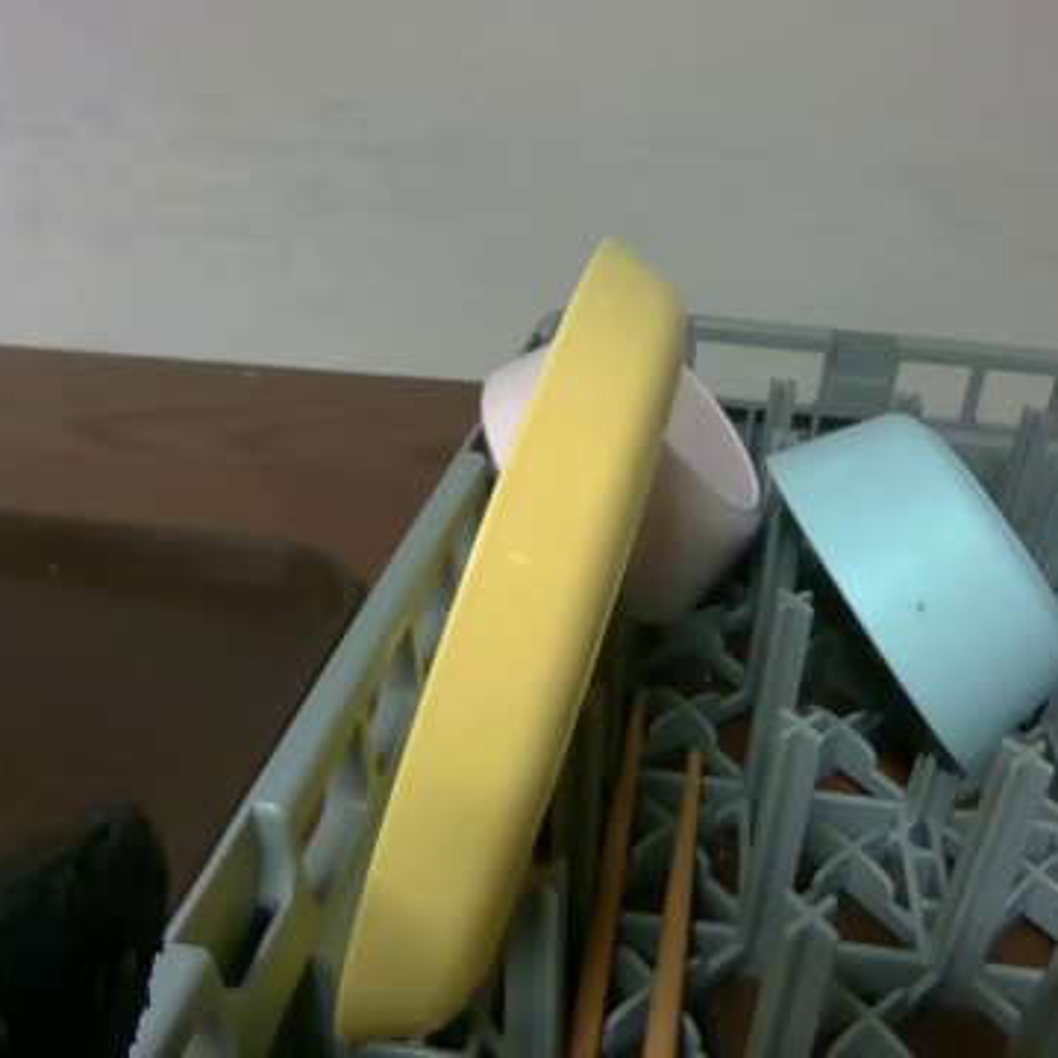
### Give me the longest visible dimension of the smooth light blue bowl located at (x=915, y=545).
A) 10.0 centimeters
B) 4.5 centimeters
A)

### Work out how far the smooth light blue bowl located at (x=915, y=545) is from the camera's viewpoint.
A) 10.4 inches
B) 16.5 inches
A)

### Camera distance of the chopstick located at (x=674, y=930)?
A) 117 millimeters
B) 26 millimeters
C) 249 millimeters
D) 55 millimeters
C)

